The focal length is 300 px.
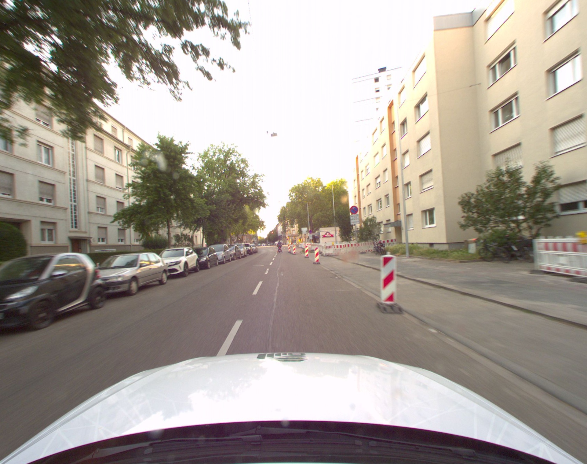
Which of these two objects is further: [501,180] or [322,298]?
[501,180]

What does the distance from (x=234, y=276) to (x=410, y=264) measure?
859 centimetres

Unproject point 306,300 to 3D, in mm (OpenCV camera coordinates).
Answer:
(299, 1757, 7601)

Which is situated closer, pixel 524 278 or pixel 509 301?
pixel 509 301

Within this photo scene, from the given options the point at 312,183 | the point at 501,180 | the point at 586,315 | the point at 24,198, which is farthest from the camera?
the point at 312,183

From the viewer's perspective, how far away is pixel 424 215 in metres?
24.2

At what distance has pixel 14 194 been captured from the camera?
1905cm

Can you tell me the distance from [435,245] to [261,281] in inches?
627

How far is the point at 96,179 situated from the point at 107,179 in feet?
4.73

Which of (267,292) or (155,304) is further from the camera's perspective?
(267,292)

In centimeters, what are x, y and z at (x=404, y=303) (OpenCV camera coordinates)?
(257, 166, 708)

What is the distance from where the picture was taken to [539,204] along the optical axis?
13.3m

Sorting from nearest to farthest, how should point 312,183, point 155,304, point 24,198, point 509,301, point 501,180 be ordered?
1. point 509,301
2. point 155,304
3. point 501,180
4. point 24,198
5. point 312,183

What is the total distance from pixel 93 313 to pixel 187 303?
7.28 feet

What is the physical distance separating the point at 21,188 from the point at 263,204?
29.6 metres

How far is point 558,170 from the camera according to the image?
14651mm

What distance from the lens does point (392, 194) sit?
31557 mm

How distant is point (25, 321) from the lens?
535 cm

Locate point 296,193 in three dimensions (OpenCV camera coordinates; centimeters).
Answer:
(31, -934, 7342)

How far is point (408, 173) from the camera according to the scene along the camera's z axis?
26.6 m

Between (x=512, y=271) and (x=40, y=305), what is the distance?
13.3 m

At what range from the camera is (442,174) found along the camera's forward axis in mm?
20456

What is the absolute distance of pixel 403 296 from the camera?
7.80 meters
